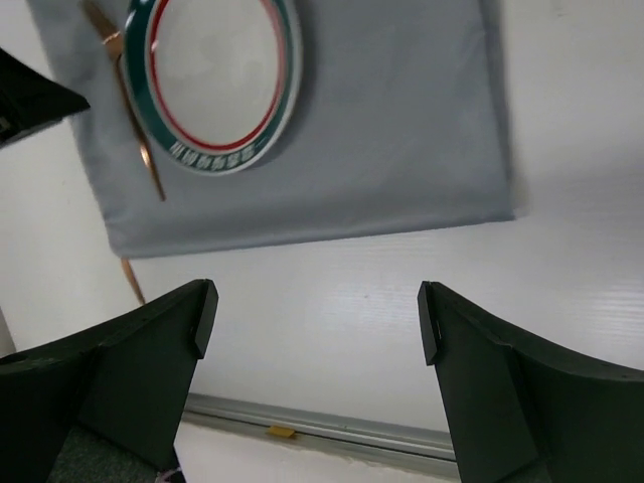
Q: So how far away from us is point (286, 356) in this picture, in m? Tell me briefly.
A: Depth: 0.43 m.
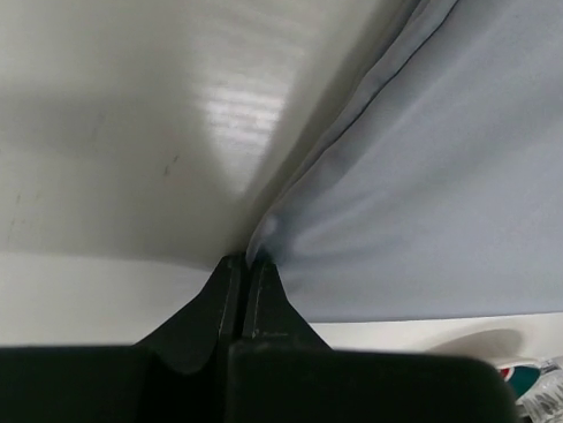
Q: So how far away from us is point (516, 334) in this picture, in m? Tell me briefly.
A: Depth: 0.32 m.
